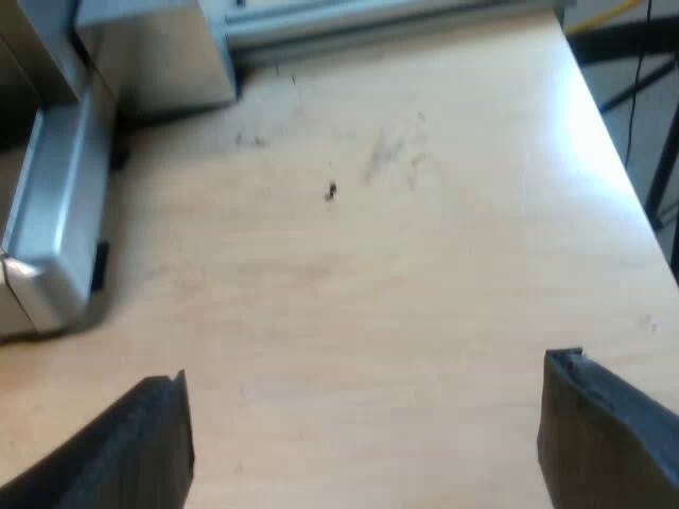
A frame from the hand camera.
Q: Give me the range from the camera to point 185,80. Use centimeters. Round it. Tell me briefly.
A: Point 185,80 has a depth from the camera of 42 cm.
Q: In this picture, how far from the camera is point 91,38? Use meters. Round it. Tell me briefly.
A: The z-distance from the camera to point 91,38 is 0.39 m.
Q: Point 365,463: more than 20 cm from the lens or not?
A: Yes
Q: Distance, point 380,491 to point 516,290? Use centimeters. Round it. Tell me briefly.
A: Taking depth into account, point 380,491 and point 516,290 are 12 cm apart.
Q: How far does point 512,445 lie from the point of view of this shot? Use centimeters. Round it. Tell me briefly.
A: Along the camera's viewing axis, point 512,445 is 28 cm out.
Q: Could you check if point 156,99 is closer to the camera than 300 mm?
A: No
